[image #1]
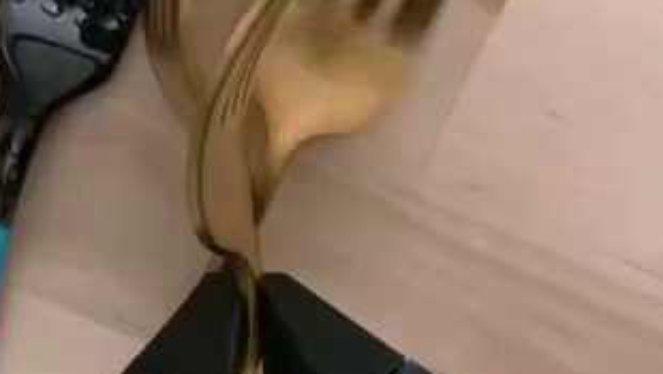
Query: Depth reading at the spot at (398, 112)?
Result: 4.9 inches.
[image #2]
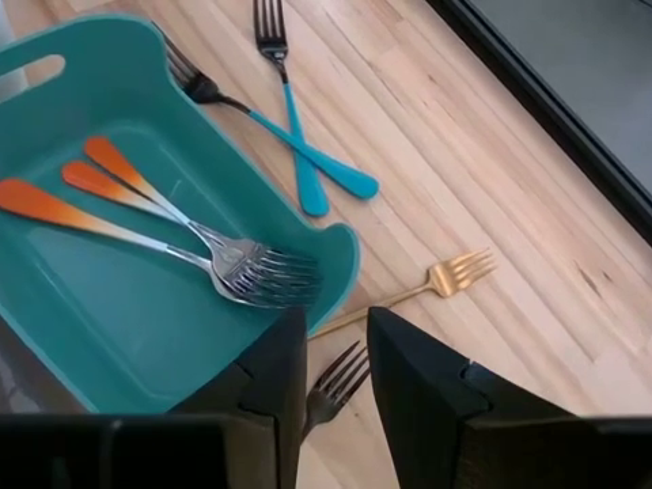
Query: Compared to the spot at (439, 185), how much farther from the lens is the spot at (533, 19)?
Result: 60.3 inches.
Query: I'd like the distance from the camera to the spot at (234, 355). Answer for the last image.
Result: 10.3 inches.
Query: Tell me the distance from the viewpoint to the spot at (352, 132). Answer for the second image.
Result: 13.9 inches.
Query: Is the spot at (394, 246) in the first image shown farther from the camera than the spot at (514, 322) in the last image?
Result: No.
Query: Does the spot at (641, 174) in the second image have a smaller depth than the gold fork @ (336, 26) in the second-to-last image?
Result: No.
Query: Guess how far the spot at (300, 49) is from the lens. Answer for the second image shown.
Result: 14.6 inches.
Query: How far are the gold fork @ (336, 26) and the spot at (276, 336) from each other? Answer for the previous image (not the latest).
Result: 2.0 inches.
